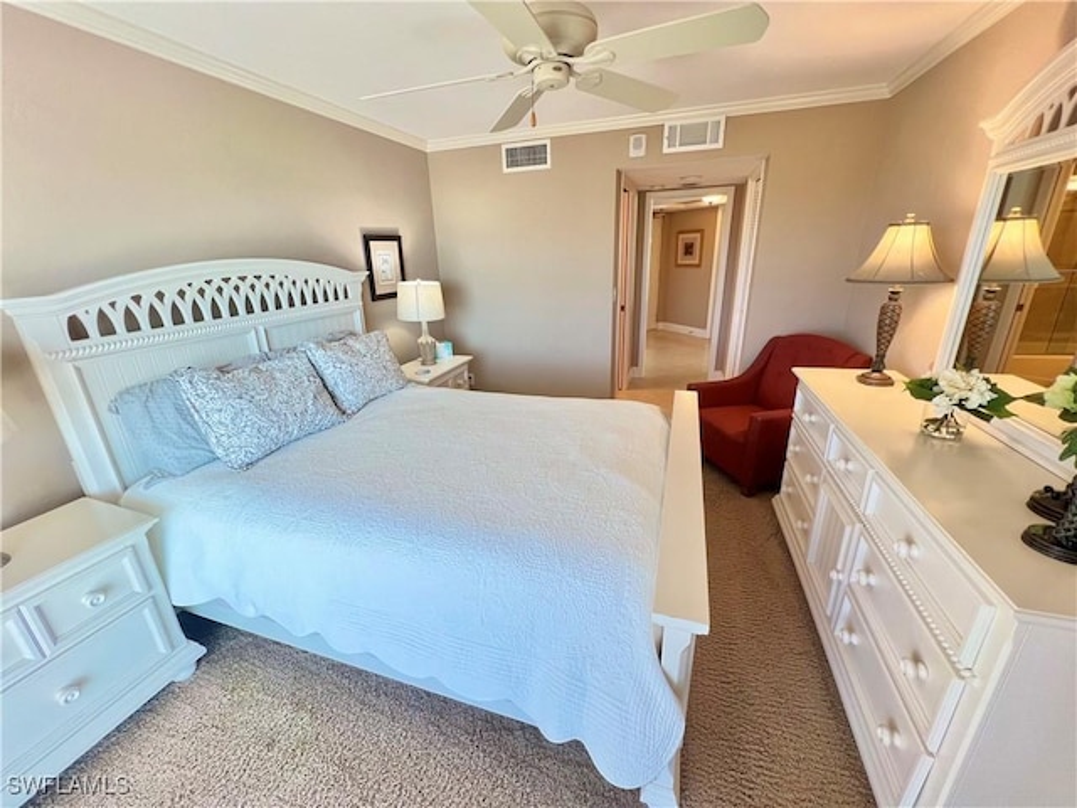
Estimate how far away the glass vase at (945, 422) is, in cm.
149.5
